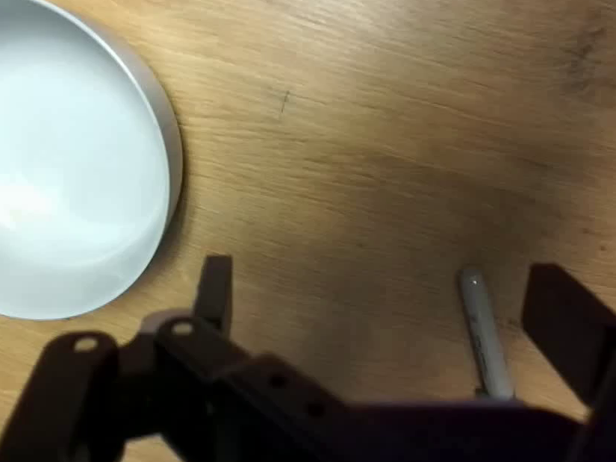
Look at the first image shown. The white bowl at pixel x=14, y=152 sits 329 mm from the camera.
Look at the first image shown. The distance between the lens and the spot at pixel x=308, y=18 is 301 mm.
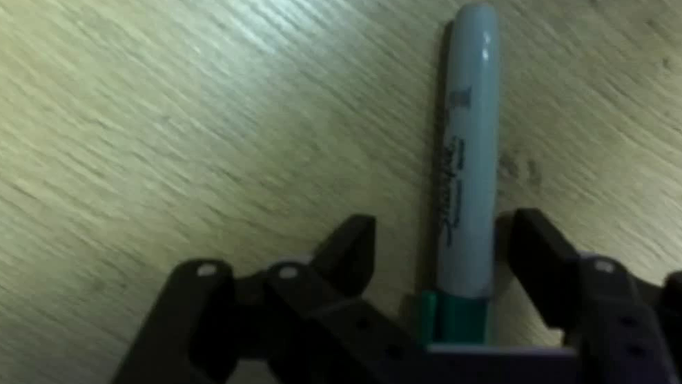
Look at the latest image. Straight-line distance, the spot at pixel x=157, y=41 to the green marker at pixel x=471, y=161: 102 mm.
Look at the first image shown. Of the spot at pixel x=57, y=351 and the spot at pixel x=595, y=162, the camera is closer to the spot at pixel x=57, y=351.
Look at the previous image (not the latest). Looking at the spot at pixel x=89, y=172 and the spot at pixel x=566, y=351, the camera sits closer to the spot at pixel x=566, y=351.
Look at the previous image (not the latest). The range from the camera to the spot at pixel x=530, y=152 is 320 mm.
